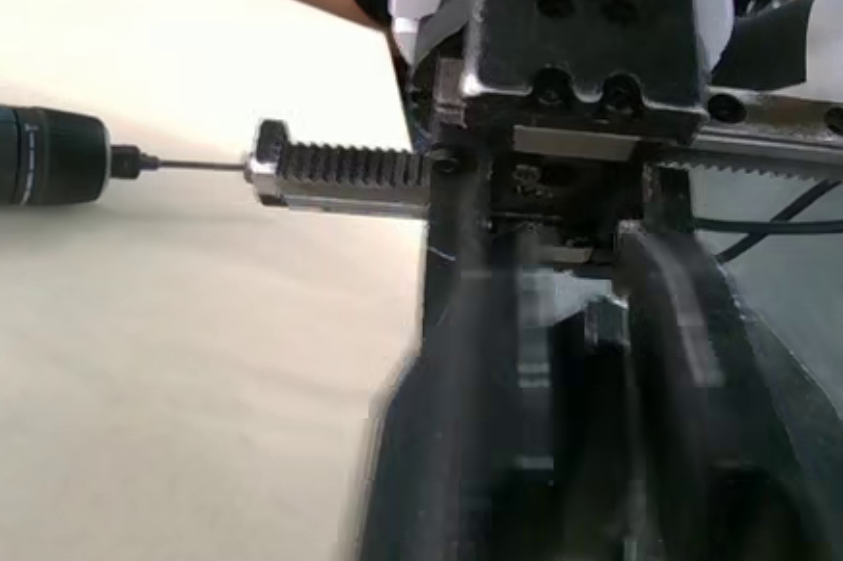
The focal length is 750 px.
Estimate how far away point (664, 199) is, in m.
0.12
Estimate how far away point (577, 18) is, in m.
0.11
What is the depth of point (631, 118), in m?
0.11
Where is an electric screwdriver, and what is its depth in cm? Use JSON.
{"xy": [6, 155], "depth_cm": 26.6}
